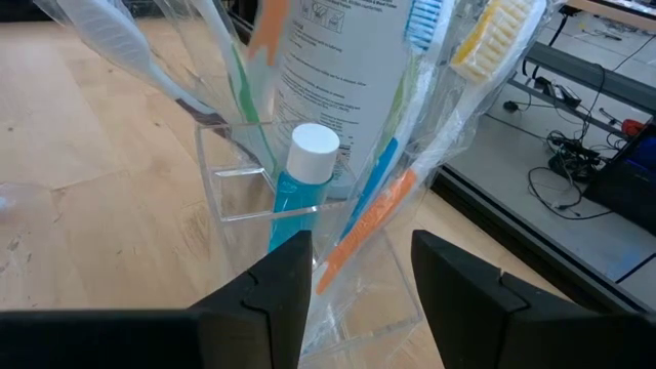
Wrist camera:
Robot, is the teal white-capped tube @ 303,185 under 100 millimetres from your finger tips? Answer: Yes
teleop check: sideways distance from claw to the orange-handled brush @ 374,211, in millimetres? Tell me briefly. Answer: Close to 8 millimetres to the right.
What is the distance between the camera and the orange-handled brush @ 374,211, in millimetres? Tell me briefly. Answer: Roughly 134 millimetres.
